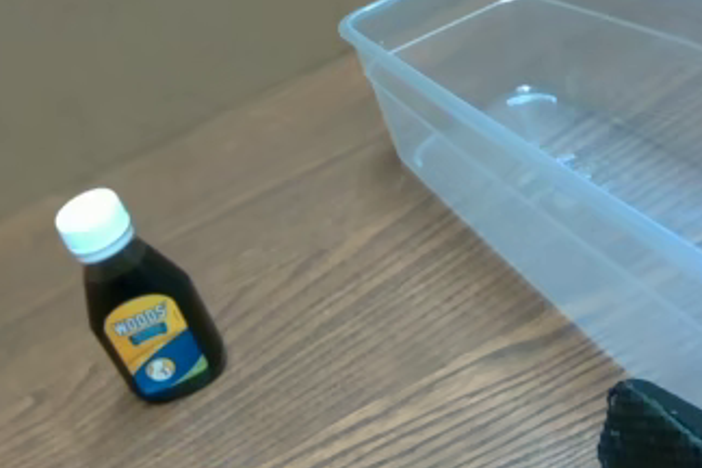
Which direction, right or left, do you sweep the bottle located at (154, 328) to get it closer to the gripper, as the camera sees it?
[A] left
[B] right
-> B
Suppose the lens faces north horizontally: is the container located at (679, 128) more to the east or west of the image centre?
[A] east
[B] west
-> A
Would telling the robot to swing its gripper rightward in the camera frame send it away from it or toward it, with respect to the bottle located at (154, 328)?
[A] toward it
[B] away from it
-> B
